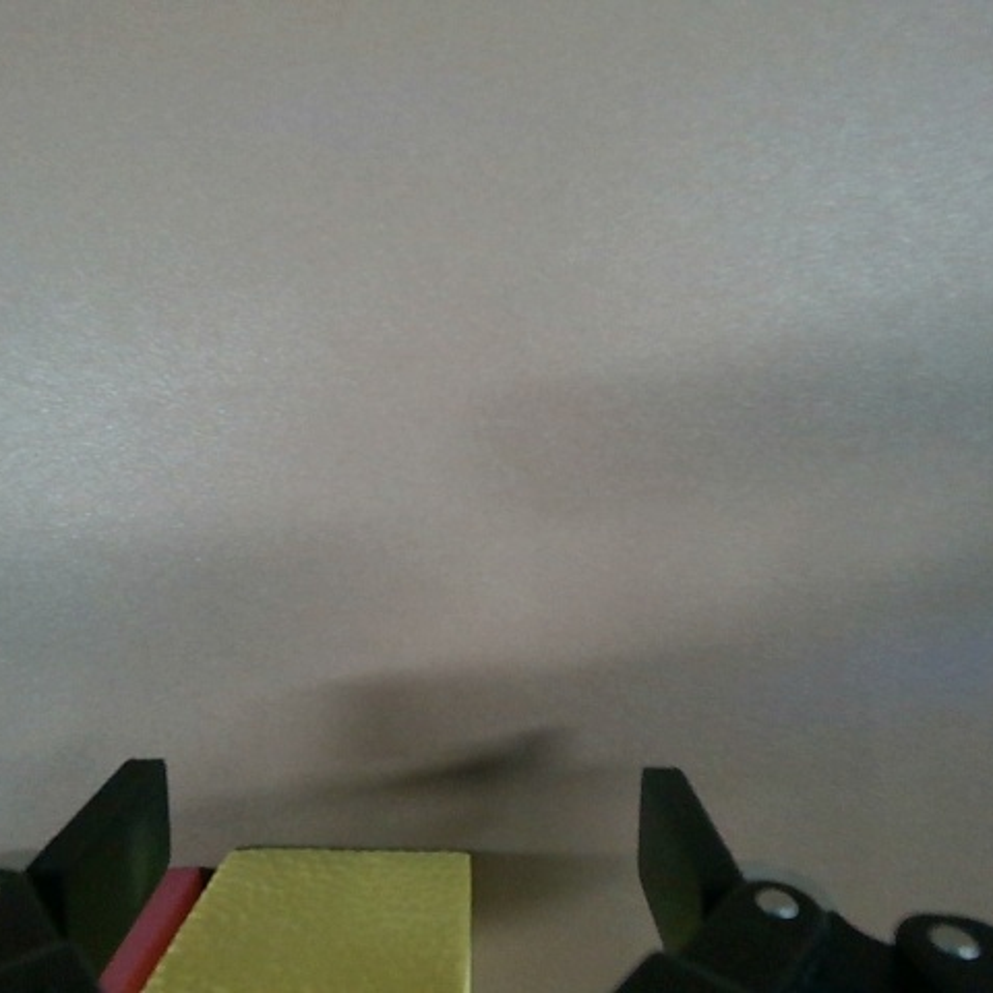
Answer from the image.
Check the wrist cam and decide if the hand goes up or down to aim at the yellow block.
Head down to aim at the yellow block.
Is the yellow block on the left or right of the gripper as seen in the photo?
Left, judging by the image.
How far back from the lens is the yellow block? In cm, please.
Close to 16.7 centimetres.
